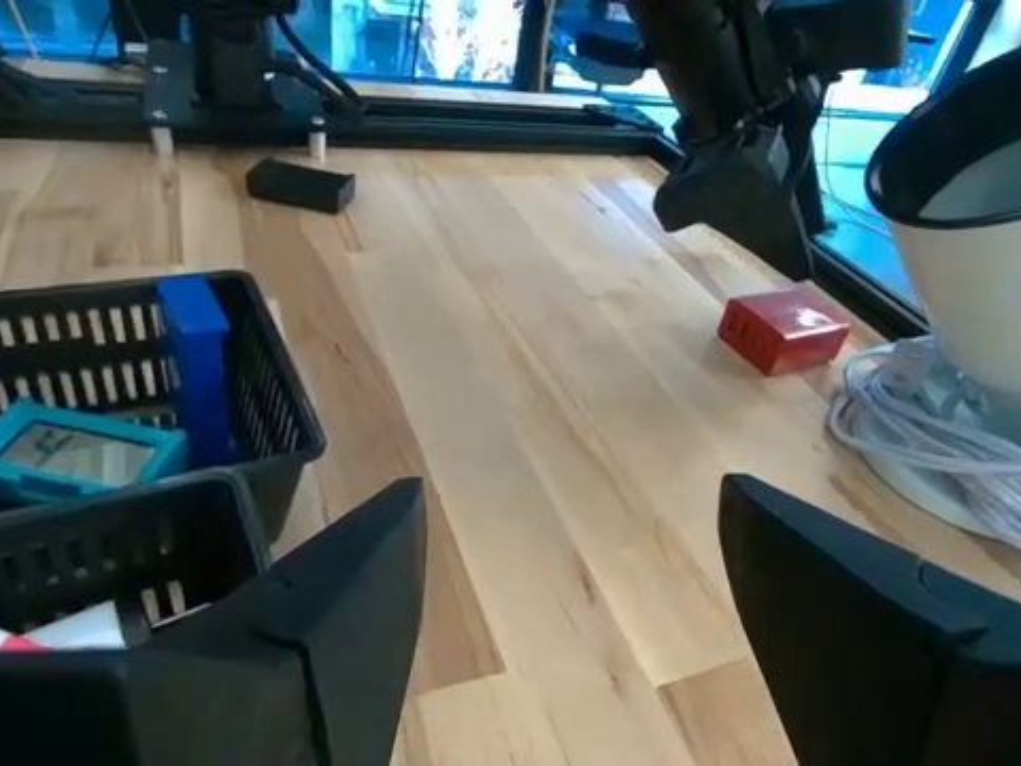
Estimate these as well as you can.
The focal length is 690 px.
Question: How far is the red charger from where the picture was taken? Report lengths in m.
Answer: Depth: 0.368 meters.

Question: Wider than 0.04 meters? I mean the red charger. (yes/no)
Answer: Yes

